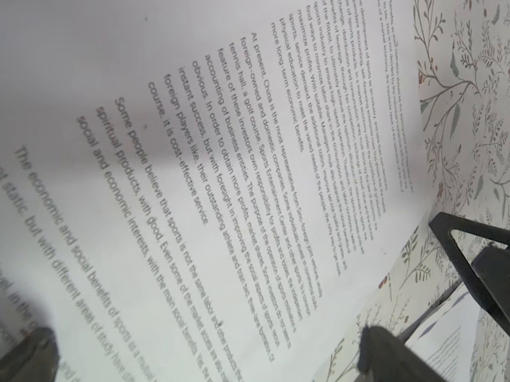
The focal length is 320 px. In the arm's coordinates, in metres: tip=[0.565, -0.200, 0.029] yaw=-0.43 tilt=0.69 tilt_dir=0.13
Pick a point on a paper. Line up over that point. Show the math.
Paper: at (128, 124)
Where the gripper would land: (159, 297)
Error right in the image ≈ -0.010 m
Error up in the image ≈ 0.060 m
Image right, in the arm's axes = (cos(yaw), sin(yaw)) = (cos(-0.43), sin(-0.43)) = (0.909, -0.417)
Image up, in the arm's axes = (-sin(yaw), cos(yaw)) = (0.417, 0.909)
Move = error right × image right + error up × image up = -0.010 × (0.909, -0.417) + 0.060 × (0.417, 0.909) = (0.016, 0.059) m
Target = tip + move = (0.565, -0.200) + (0.016, 0.059) = (0.581, -0.141) m
Distance to move = √(0.016² + 0.059²) = 0.061 m
Lined up to begin with (within 0.02 m)? 0.061 ≥ 0.02, so no
